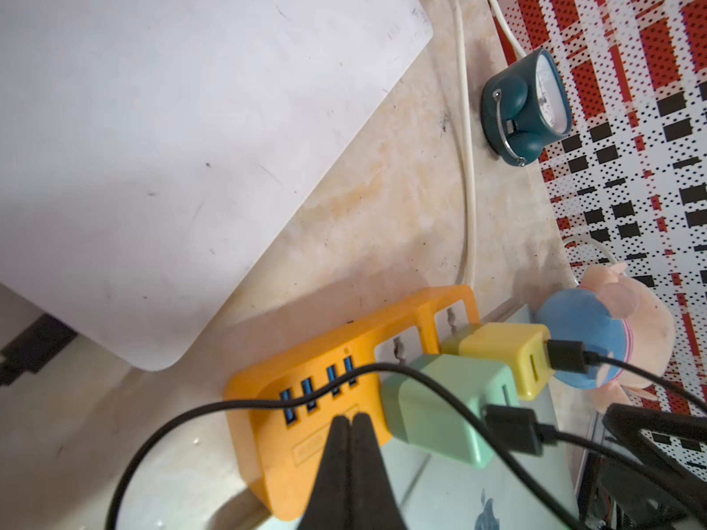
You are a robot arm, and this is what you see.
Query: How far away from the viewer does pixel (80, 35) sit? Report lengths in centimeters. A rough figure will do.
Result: 10 centimeters, roughly.
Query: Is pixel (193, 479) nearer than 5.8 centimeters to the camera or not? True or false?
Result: False.
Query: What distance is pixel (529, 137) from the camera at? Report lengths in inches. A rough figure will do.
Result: 12 inches or so.
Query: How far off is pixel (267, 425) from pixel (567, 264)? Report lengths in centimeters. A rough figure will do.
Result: 48 centimeters
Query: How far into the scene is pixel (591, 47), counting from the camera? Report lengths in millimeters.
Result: The depth is 386 millimeters.
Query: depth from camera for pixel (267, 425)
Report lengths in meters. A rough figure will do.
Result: I'd estimate 0.11 meters.
